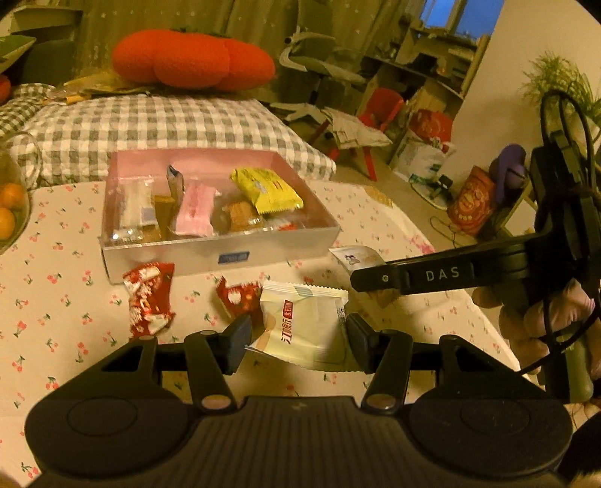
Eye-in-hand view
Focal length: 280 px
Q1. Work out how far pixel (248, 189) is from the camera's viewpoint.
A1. 12.7 inches

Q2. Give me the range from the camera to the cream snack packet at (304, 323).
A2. 5.7 inches

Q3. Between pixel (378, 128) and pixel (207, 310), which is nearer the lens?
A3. pixel (207, 310)

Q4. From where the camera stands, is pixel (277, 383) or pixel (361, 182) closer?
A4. pixel (277, 383)

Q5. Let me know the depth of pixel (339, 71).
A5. 57.4 inches

